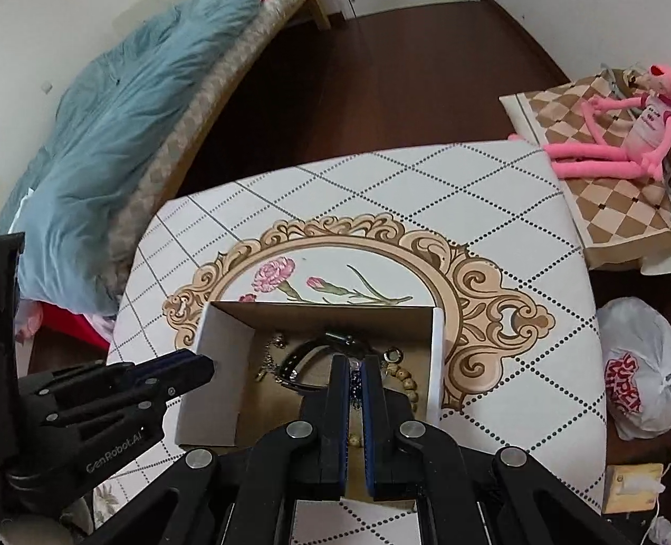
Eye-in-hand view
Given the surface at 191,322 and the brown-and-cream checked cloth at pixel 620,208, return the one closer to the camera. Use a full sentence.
Depth-wise, of the surface at 191,322 and the brown-and-cream checked cloth at pixel 620,208, the nearer is the surface at 191,322.
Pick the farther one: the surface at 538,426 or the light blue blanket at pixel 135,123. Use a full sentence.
Of the surface at 538,426 and the light blue blanket at pixel 135,123, the more distant from the viewpoint is the light blue blanket at pixel 135,123.
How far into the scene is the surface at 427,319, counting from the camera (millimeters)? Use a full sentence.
Looking through the camera, the surface at 427,319 is about 199 mm away.
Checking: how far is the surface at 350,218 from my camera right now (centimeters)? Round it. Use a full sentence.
The estimated depth of the surface at 350,218 from the camera is 32 cm.
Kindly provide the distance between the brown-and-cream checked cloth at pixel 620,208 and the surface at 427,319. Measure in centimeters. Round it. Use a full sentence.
The vector from the brown-and-cream checked cloth at pixel 620,208 to the surface at 427,319 has a length of 53 cm.
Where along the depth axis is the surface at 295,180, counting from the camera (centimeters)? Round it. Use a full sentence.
Along the camera's viewing axis, the surface at 295,180 is 38 cm out.
